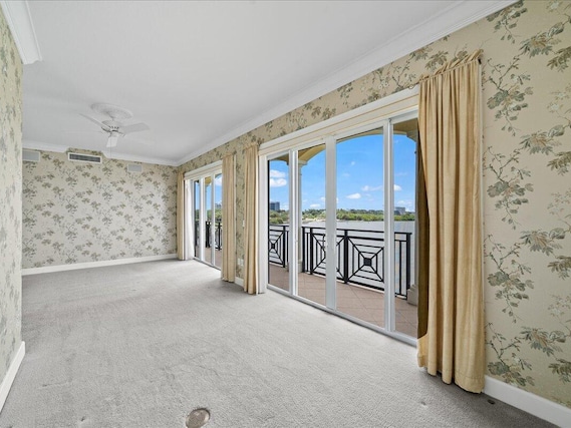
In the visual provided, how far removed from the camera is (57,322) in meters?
2.68

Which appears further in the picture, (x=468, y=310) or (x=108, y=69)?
(x=108, y=69)

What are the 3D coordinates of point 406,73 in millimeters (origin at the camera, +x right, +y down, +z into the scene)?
(1010, -1176, 2128)

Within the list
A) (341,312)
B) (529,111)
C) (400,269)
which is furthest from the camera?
(400,269)

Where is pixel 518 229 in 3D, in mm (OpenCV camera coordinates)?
(1441, 93, 1602)

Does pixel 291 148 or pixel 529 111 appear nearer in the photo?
pixel 529 111

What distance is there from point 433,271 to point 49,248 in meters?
6.82

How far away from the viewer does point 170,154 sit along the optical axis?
19.8 feet

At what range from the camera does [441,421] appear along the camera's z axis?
4.89 ft

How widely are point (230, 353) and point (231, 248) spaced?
7.80ft

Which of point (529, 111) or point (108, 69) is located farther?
point (108, 69)

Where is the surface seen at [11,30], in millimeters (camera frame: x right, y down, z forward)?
(-1979, -1325, 1741)

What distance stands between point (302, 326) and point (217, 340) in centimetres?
89

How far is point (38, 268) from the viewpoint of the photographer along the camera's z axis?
16.2ft

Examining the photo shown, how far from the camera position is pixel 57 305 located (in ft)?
10.5

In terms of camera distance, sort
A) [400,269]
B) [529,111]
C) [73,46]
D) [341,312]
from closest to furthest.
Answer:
1. [529,111]
2. [73,46]
3. [341,312]
4. [400,269]

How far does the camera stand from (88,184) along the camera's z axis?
551 centimetres

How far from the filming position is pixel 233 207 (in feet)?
14.6

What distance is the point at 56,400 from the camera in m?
1.58

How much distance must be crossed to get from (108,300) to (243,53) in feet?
11.7

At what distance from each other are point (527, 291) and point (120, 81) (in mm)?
3925

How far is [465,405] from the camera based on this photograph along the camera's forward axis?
63.6 inches

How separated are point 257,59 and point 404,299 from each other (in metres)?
3.46
